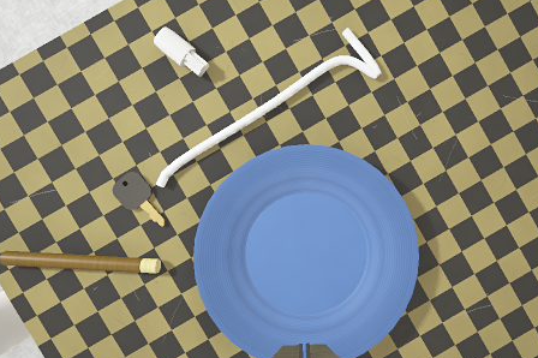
For the fingers to line up with the key near column 137, row 195, the hand should shift 5.0 in left.
In the photo, the plug is found to the left of the gripper.
Compared with the fingertips, the pen sits off to the side by 6.6 in left.
Looking down the gripper's axis, the fingertips are behind the pen by 6.3 in.
You point straight at the point at column 94, row 34 after moving 6.3 in left and 6.5 in up.
To be in line with the point at column 363, row 291, the fingertips should slide 1.9 in right.
